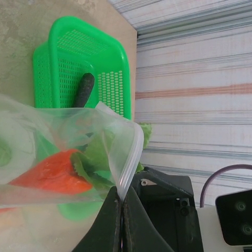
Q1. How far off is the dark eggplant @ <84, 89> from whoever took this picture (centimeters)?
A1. roughly 48.0 cm

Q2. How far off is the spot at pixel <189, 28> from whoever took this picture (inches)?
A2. roughly 30.5 in

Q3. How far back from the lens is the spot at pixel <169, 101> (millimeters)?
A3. roughly 810 mm

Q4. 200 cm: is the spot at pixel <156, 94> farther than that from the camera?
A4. no

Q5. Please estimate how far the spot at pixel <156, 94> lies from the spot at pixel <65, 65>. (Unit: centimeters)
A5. roughly 45.2 cm

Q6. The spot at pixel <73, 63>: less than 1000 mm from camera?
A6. yes

